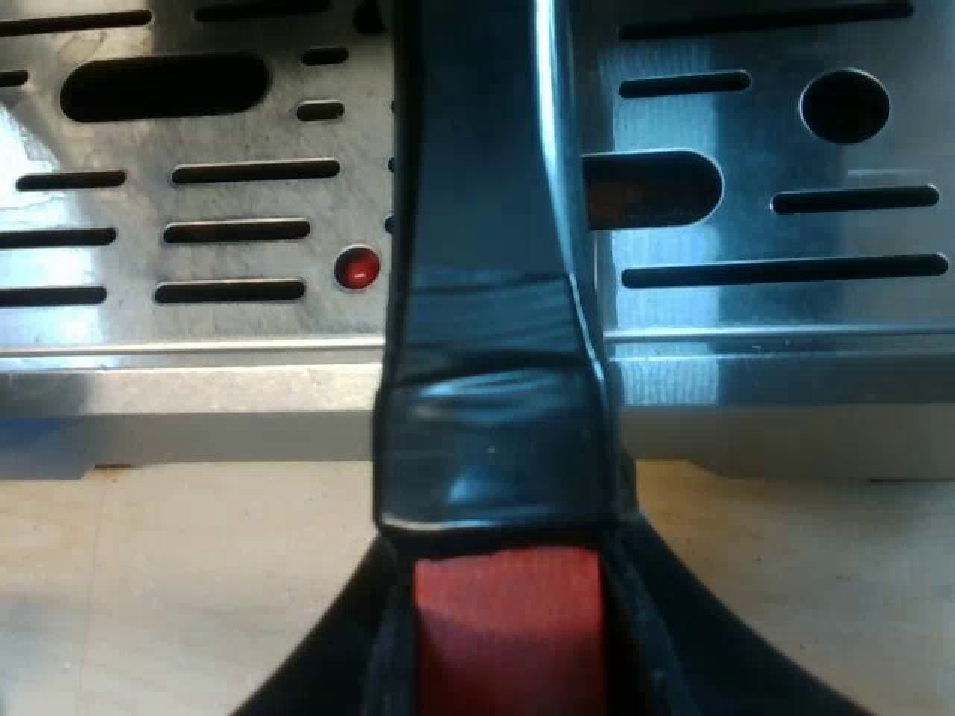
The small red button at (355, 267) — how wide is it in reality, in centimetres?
1.1
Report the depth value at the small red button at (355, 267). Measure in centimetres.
21.2
